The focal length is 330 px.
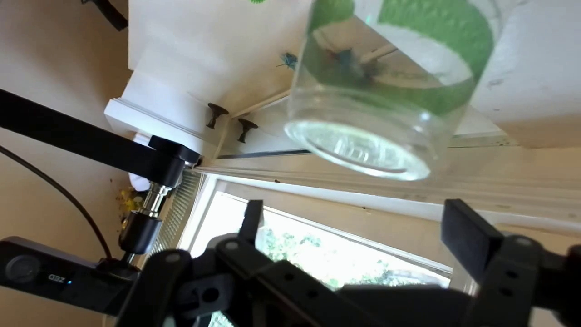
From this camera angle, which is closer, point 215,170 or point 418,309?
point 418,309

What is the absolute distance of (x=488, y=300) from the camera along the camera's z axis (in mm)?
80

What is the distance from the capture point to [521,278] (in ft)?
0.29

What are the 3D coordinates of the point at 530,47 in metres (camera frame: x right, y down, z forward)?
(0.143, -0.071, 0.201)

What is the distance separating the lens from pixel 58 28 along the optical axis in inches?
74.65

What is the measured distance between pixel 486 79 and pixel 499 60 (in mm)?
26

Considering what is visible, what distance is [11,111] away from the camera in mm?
241

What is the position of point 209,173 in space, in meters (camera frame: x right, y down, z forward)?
(-0.288, 0.026, 1.151)

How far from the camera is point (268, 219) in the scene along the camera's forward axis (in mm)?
877

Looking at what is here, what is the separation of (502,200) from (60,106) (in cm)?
226.0

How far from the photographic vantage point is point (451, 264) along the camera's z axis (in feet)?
1.26

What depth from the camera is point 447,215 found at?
15.6cm

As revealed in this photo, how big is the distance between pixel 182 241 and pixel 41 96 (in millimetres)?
1276

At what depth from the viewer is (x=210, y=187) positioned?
1.37 metres

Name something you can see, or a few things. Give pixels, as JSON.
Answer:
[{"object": "cup", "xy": [358, 147]}]

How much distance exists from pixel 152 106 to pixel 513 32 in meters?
1.25

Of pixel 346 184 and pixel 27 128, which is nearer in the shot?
pixel 27 128

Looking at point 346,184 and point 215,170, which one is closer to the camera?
point 346,184
